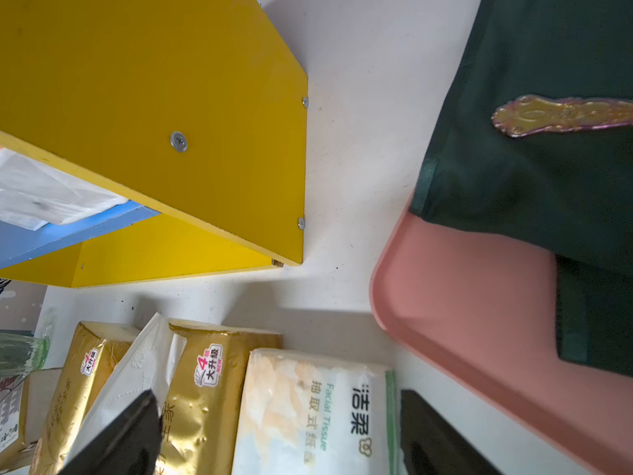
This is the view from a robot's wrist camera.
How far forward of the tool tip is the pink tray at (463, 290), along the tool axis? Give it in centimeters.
Approx. 8.1 cm.

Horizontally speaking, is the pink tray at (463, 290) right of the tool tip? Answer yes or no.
Yes.

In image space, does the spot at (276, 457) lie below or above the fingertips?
Below.

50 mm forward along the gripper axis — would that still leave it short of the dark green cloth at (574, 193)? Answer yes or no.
Yes.

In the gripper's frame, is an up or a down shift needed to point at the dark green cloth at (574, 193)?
Up.

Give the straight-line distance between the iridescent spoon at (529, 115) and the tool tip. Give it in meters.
Approx. 0.208 m.

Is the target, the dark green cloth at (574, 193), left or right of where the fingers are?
Right.

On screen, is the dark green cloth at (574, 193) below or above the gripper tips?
Above.

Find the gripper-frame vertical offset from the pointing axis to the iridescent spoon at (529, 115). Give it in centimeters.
Up: 7.8 cm.

